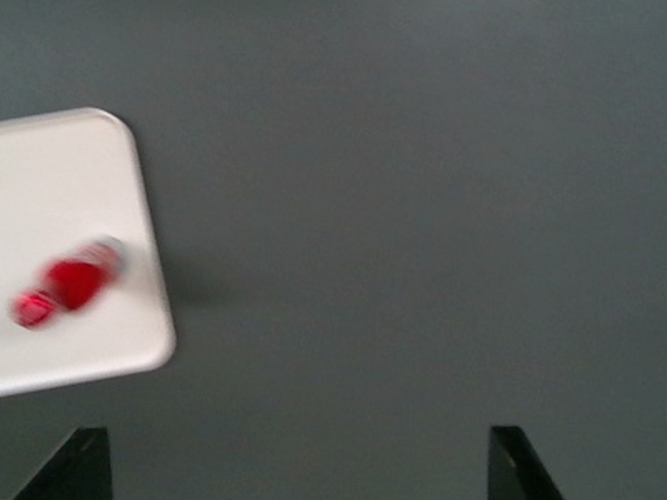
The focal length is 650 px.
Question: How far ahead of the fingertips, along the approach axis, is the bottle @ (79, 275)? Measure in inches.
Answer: That'd be 14.1 inches.

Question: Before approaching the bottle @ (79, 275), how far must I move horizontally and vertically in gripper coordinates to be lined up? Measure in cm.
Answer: Move the gripper 19.7 centimetres to the left and 4.0 centimetres down.

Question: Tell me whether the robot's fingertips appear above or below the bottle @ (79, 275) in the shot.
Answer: In the shot, the robot's fingertips are below the bottle @ (79, 275).

